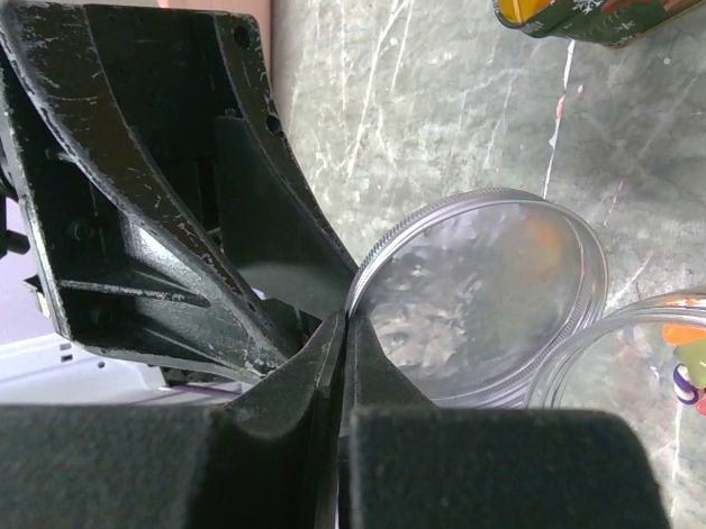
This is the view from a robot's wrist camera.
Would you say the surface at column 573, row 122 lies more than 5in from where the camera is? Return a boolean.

true

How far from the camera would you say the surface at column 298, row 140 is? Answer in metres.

0.49

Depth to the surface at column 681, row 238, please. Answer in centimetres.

17

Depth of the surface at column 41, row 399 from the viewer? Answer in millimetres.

389

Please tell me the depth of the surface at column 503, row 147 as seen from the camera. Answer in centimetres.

25

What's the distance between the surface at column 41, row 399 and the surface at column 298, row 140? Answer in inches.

12

